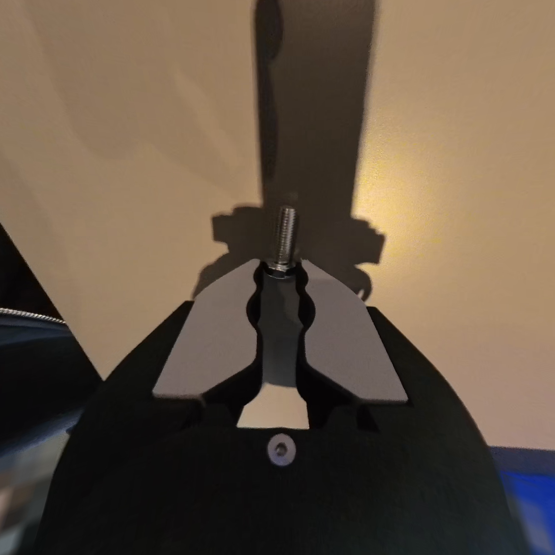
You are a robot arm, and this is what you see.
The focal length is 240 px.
From the viewpoint of this photo, point [266, 457] is 5 centimetres away.
Measured from the camera, point [285, 513] is 4 centimetres away.
Point [157, 79] appears at a camera distance of 12 centimetres.
